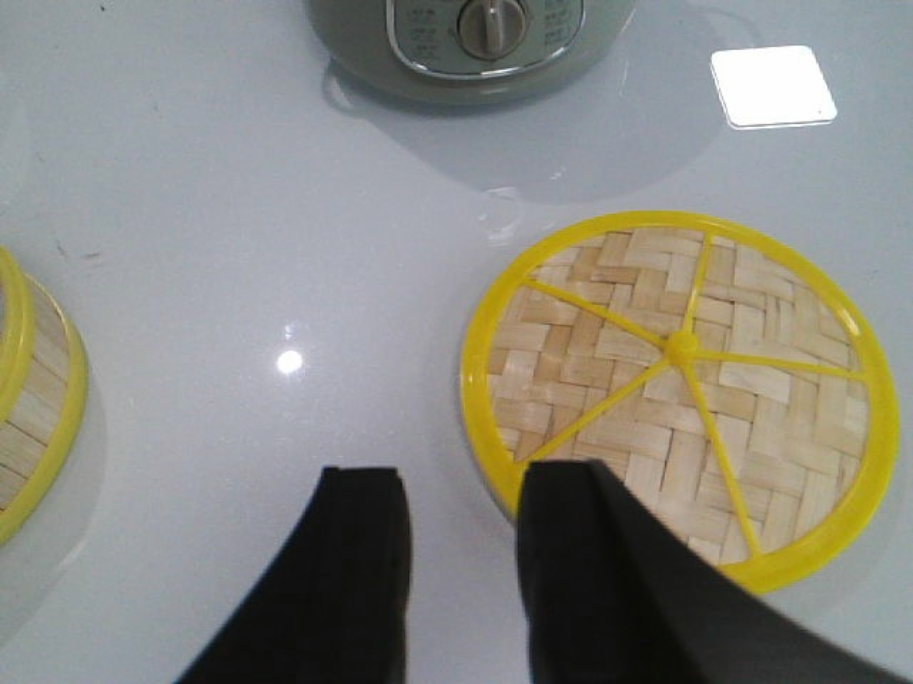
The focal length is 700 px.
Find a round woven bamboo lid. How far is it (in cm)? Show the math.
Location: (664, 345)
Opposite edges: (473, 321), (893, 454)
Size in the image = sqrt((893 - 473)^2 + (454 - 321)^2) = 441 px
Physical size ≈ 21.8 cm
Depth = focal length * physical size / size in the image = 700 * 21.8 / 441 = 34.6 cm
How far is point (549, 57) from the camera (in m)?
0.449
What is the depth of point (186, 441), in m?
0.387
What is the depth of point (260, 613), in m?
0.078
